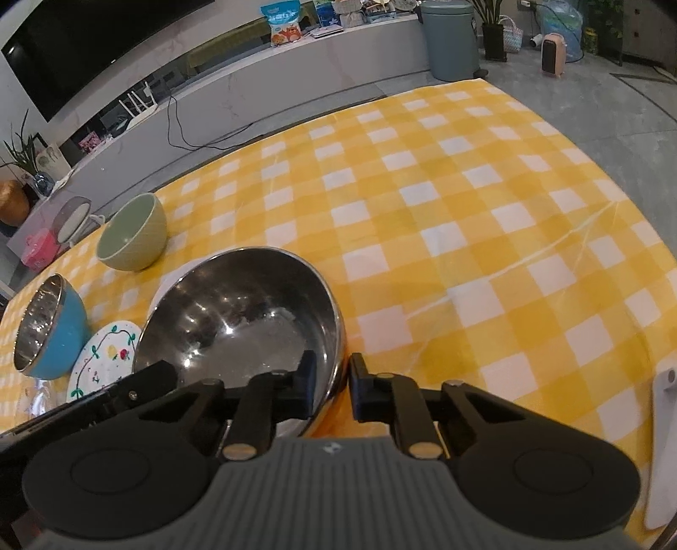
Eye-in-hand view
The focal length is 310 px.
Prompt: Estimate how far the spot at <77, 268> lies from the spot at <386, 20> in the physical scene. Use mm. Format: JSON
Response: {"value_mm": 1598}

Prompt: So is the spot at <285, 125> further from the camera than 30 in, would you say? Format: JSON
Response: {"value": true}

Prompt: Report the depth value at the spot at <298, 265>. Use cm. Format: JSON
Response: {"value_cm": 15.8}

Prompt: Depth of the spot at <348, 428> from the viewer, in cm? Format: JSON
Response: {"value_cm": 16.6}

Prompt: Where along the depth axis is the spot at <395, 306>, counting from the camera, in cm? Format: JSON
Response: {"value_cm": 21.6}

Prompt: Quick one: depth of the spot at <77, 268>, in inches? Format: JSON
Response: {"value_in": 15.9}

